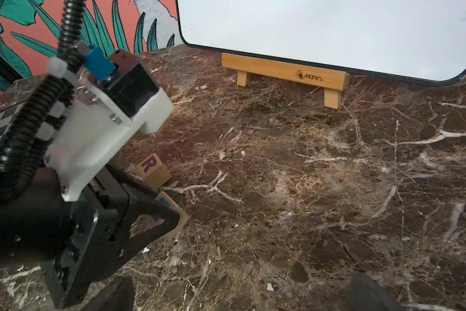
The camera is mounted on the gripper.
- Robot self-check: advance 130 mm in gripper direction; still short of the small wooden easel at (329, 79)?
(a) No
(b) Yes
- (b) Yes
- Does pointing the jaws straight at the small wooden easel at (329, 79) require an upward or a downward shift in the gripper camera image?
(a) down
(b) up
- (b) up
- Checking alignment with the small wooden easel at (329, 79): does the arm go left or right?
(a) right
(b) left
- (a) right
